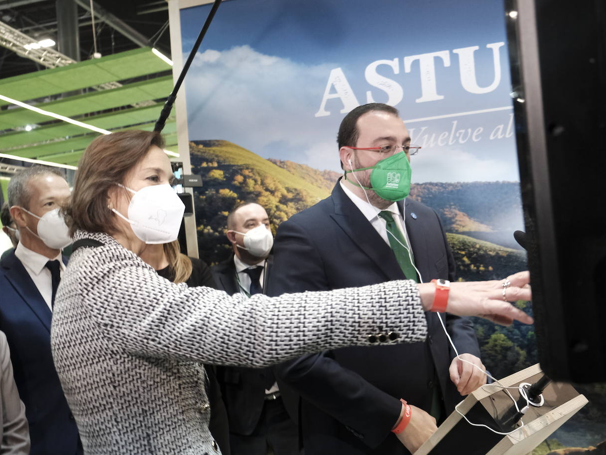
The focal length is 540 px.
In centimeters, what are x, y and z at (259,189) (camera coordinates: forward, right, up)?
(329, -27, 23)

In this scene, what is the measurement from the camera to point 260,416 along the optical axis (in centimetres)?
288

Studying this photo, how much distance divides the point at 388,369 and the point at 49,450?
134 cm

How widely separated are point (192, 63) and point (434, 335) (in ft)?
7.65

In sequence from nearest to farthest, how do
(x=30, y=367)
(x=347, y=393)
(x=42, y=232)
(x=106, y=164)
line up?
(x=106, y=164), (x=347, y=393), (x=30, y=367), (x=42, y=232)

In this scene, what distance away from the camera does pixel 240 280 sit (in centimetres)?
332

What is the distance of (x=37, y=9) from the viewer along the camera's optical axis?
9.24m

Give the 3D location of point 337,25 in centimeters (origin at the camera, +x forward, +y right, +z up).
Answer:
(310, 20, 117)

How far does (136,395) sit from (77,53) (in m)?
8.36

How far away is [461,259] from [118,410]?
2314 mm

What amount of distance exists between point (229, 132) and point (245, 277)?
895mm

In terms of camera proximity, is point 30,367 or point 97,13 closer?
point 30,367

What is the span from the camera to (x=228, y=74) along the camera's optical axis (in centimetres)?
325

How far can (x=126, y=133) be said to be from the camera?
1419 millimetres

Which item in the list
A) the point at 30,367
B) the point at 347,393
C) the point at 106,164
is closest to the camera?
the point at 106,164

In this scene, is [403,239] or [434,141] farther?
[434,141]

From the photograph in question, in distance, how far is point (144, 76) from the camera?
11.9 m

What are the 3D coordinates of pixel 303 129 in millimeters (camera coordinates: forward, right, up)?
(3159, 6, 574)

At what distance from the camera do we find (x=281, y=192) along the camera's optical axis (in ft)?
10.7

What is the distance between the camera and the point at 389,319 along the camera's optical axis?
2.85 ft

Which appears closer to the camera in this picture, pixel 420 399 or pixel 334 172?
pixel 420 399

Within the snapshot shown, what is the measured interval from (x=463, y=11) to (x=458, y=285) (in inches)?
97.8

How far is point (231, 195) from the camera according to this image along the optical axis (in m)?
3.36
